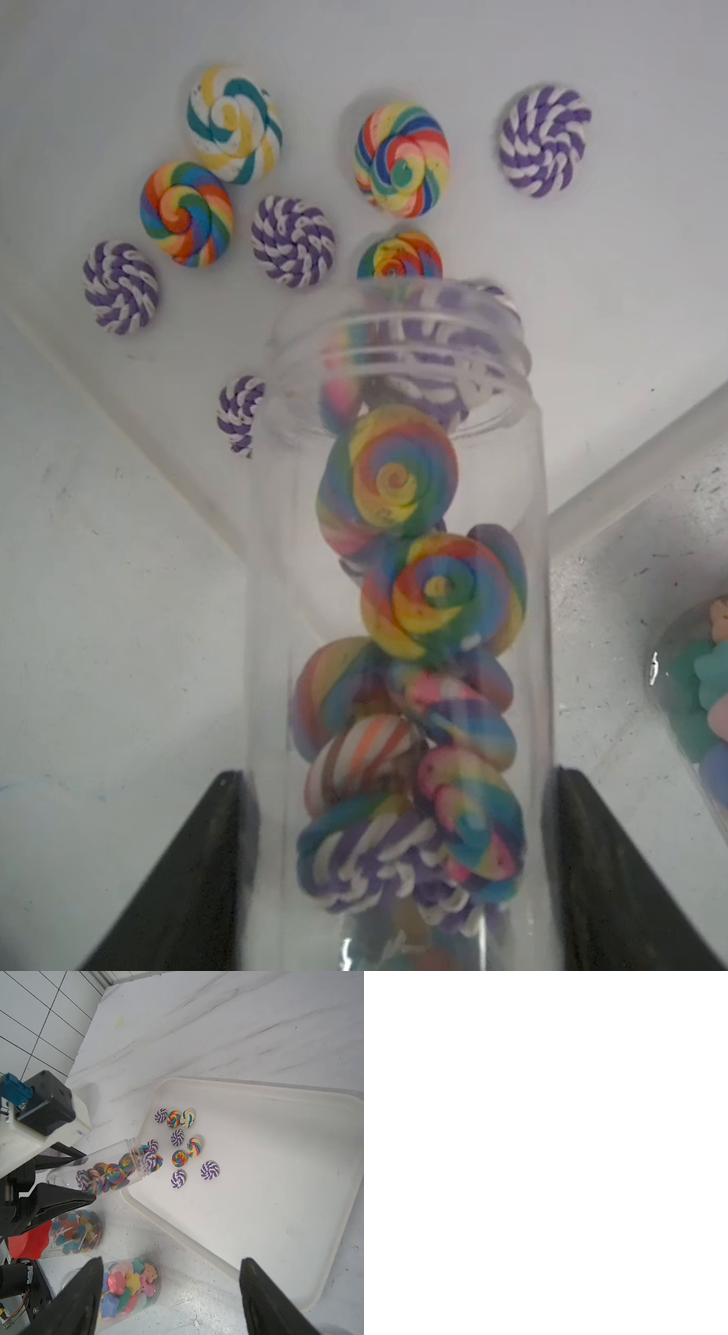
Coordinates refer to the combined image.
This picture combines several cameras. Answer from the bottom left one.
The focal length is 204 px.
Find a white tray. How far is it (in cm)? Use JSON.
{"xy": [281, 1192], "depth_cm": 23.5}
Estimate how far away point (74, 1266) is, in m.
0.411
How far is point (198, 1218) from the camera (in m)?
0.284
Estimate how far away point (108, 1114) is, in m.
0.471
